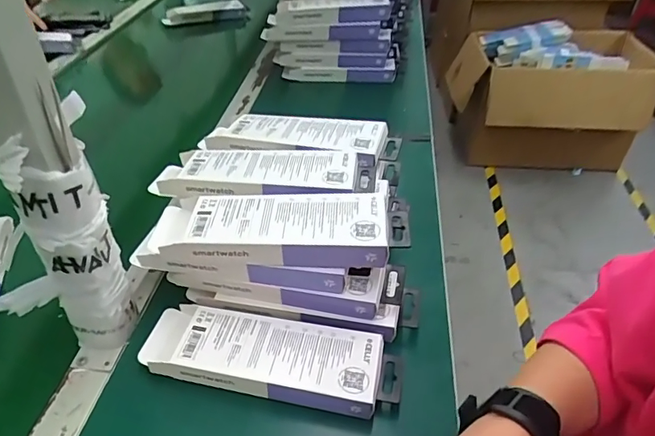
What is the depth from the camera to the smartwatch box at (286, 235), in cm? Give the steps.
Opposite edges: (153, 238), (388, 235)
Real span across the line of sight ≈ 20.8 cm
Span in the image = sqrt((388 - 153)^2 + (238 - 235)^2) = 235 px
Focal length ≈ 480 px
Depth = focal length * real span / span in the image = 480 * 20.8 / 235 = 42.5 cm
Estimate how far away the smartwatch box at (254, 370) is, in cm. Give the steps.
Opposite edges: (149, 334), (401, 385)
Real span across the line of sight ≈ 22.6 cm
Span in the image = sqrt((401 - 149)^2 + (385 - 334)^2) = 257 px
Depth = focal length * real span / span in the image = 480 * 22.6 / 257 = 42.2 cm
